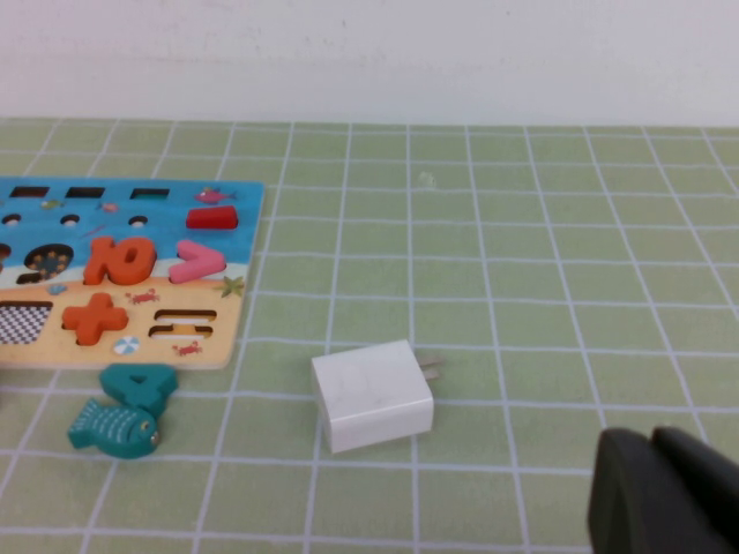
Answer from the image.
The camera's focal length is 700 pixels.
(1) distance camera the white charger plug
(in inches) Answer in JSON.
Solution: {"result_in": 13.4}
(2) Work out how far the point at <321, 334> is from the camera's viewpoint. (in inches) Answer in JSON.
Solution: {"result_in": 16.2}
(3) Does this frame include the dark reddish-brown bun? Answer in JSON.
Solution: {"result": false}
